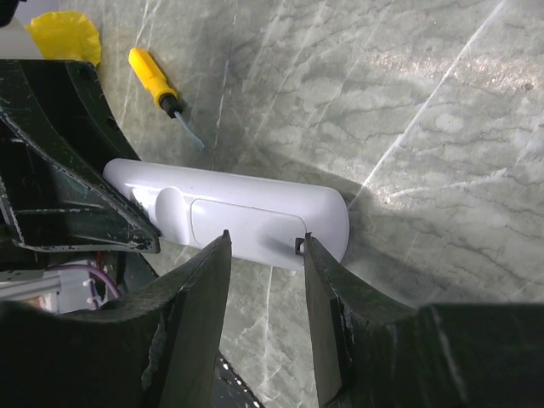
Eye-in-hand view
> Give me the depth of the closed cover seen at column 247, row 223. Give it in millimetres.
157mm
> How long would a straight line from point column 212, row 134 to the closed cover seen at column 247, row 223 be? Give it in millimetres.
111mm
> Now determine: point column 451, row 160 or point column 202, row 113, which is farther from the camera?
point column 202, row 113
